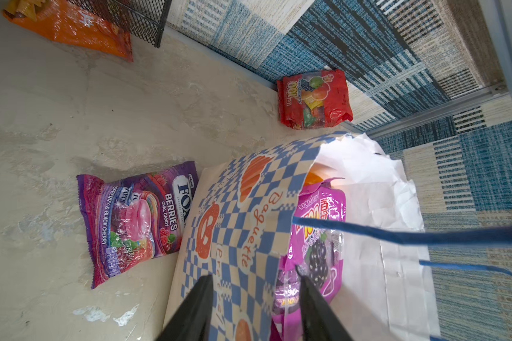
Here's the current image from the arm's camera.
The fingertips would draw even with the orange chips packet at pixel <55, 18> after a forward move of 0.28m.
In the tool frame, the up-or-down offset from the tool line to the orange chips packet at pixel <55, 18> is 0.14m up.
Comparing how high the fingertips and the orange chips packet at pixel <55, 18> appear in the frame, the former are lower.
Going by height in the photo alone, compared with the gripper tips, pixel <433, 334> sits lower.
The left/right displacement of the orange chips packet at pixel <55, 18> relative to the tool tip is 0.27m to the left.
